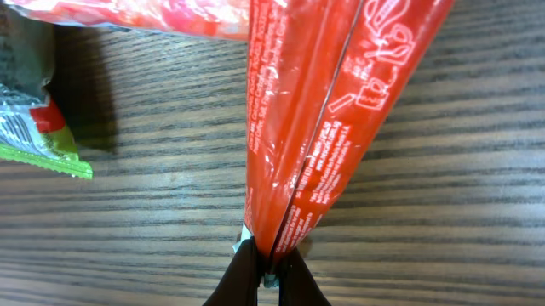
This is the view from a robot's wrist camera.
[request] Figure out whether point (367, 76) or point (225, 213) is nearer the camera.
[reply] point (367, 76)
[request] Checking: how far is point (489, 83) from my camera right now, in millimeters?
[reply] 72
[request] Which one is closer to the lens, point (230, 247) or point (421, 140), in this image?
[reply] point (421, 140)
[request] Point (174, 62) and point (367, 279): which is further from the camera?
[reply] point (367, 279)
